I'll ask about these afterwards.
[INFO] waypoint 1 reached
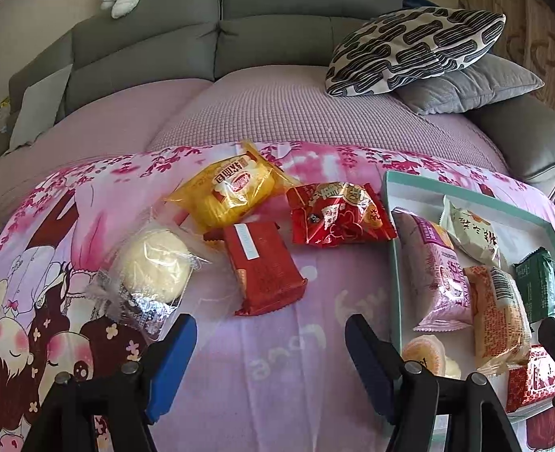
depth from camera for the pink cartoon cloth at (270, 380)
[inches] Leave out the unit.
5.3
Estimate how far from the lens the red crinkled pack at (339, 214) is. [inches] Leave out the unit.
7.6
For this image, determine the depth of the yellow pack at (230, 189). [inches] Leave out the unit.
8.0
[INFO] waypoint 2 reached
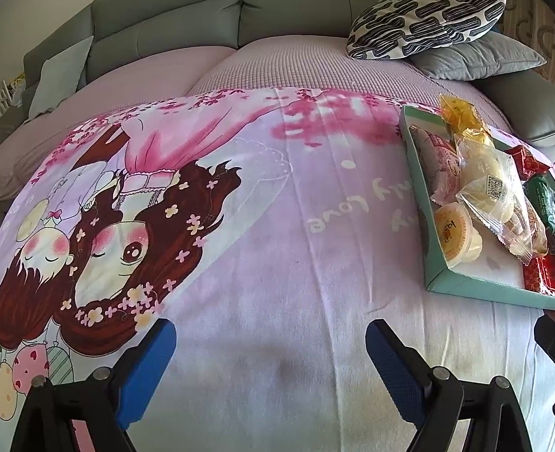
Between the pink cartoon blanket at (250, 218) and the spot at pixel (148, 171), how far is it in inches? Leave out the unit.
5.4
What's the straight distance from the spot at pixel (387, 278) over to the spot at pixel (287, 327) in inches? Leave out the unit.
3.0
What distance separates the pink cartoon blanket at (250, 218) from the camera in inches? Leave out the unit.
7.6
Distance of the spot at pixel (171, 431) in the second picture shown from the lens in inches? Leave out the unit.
4.0
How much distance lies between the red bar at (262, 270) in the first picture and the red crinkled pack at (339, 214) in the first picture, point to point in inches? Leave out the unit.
3.0
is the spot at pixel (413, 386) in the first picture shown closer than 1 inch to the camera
nope
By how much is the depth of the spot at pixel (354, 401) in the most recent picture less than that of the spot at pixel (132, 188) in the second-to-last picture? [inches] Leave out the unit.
6.3
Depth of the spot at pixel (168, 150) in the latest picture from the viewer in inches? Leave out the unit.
10.1
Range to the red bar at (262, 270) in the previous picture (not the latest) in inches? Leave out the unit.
6.4
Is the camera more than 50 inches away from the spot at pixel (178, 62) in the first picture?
nope
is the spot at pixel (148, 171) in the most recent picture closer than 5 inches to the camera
nope
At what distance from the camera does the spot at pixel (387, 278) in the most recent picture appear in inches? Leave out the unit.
6.2
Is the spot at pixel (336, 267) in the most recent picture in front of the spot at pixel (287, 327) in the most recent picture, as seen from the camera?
nope
